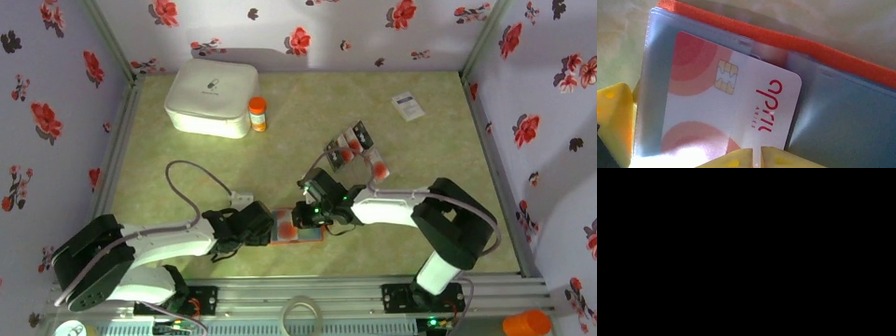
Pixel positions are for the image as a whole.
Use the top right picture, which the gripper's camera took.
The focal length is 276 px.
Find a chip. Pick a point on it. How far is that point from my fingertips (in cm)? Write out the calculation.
Where the fingertips would meet: pixel (757, 160), depth ~ 9.3 cm
Chip: pixel (727, 75), depth ~ 10.4 cm
Forward = object depth - fingertip depth = 10.4 - 9.3 = 1.1 cm
Right of the fingertips ~ -1.1 cm
Down from the fingertips ~ -2.8 cm
Distance = sqrt(forward**2 + right**2 + down**2) = sqrt(1.1**2 + (-1.1)**2 + (-2.8)**2) = 3.2 cm
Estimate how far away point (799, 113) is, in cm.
9.2
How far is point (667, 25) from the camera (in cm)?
11.7
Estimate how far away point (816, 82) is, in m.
0.088
